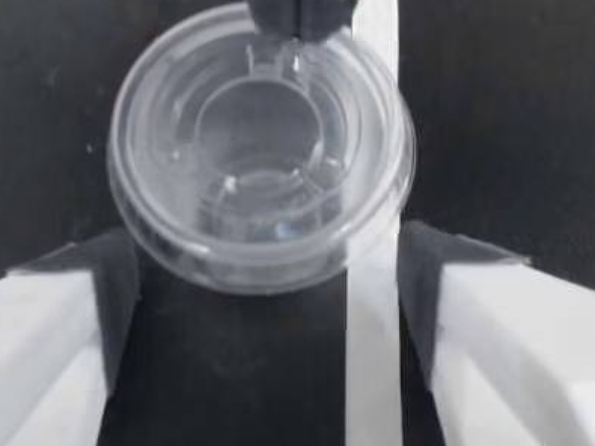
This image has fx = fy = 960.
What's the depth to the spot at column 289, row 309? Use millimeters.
About 158 mm from the camera.
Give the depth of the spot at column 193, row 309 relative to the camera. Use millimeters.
The spot at column 193, row 309 sits about 159 mm away.
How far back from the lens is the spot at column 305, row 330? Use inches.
About 6.2 in.
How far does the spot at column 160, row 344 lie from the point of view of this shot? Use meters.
I'd say 0.157 m.
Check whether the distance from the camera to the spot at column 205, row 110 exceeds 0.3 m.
No
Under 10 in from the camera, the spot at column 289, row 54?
Yes
